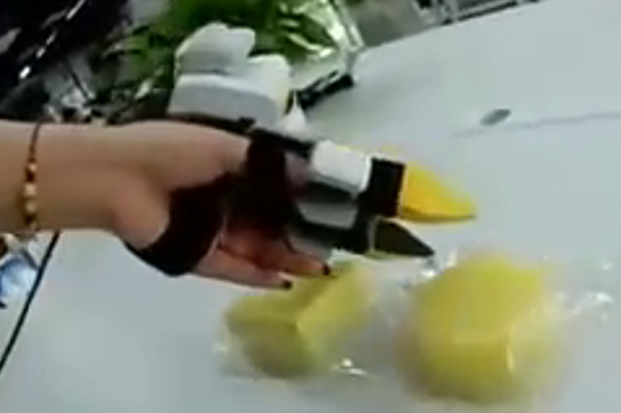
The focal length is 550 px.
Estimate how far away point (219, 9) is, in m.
0.795
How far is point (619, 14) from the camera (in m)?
0.673
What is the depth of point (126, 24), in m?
5.192
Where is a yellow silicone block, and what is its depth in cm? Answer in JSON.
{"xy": [289, 333], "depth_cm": 36.5}
